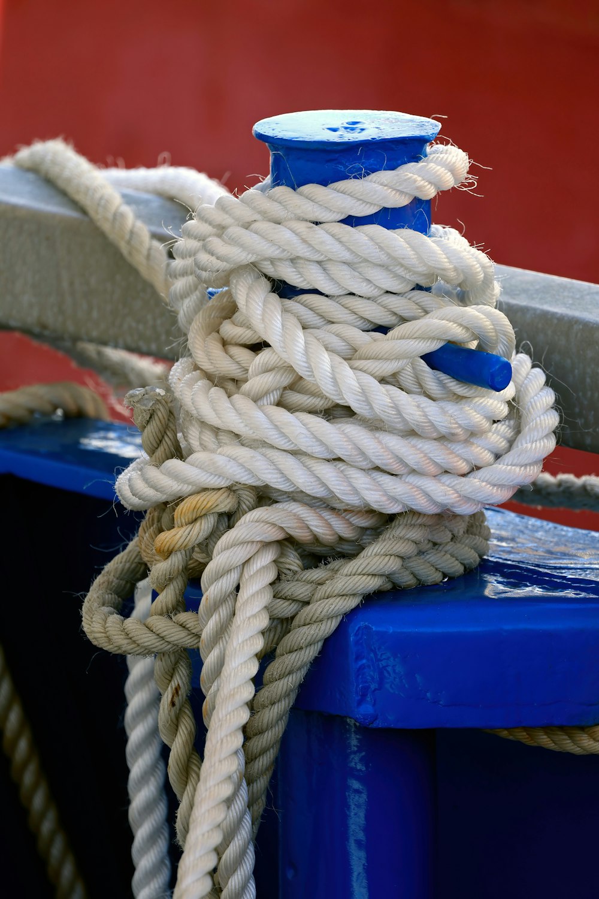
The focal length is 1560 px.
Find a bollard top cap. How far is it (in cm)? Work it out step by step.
Location: (342, 127)
Edge pixels: (253, 129), (439, 126)
Apparent size = sqrt((439 - 253)^2 + (129 - 126)^2) = 186 px
Physical size: about 14.0 cm
Distance from the camera = focal length * physical size / apparent size = 1560 * 14.0 / 186 = 117.4 cm
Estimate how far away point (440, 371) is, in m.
1.17
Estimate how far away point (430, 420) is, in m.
1.14
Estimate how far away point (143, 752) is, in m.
1.28
